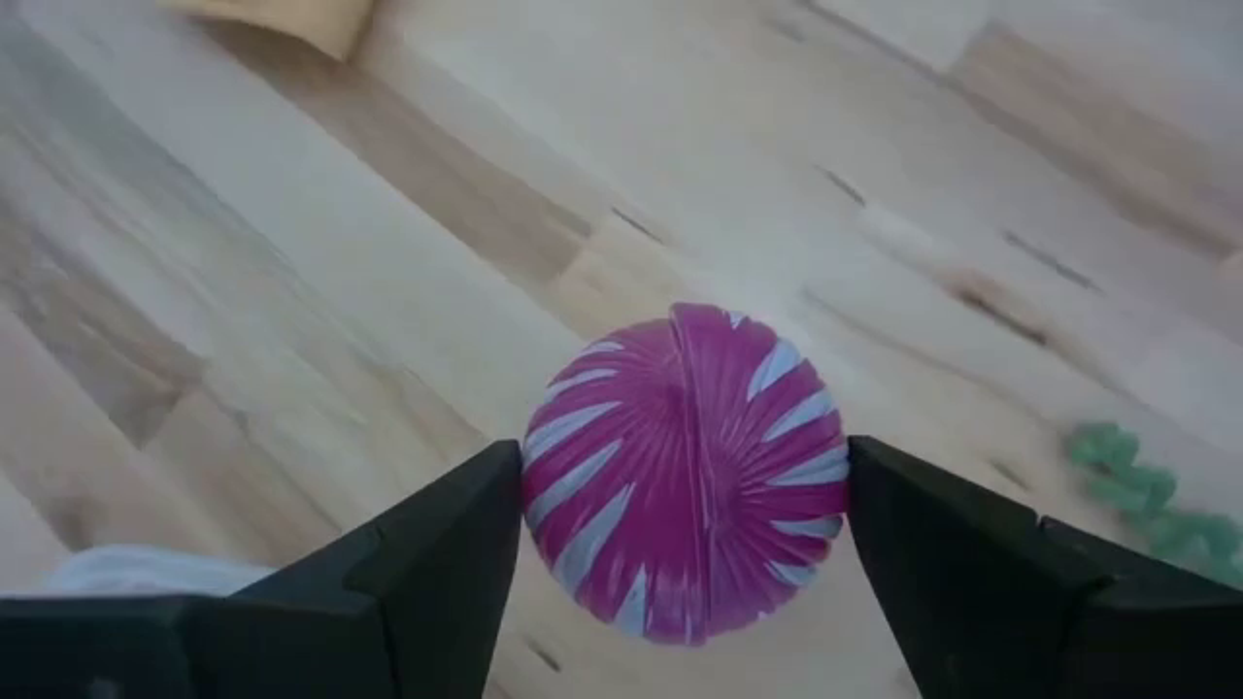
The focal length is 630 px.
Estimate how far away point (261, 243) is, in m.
0.228
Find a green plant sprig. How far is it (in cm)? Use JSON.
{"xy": [1139, 494], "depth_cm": 16.0}
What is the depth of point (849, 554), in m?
0.178
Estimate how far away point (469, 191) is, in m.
0.215
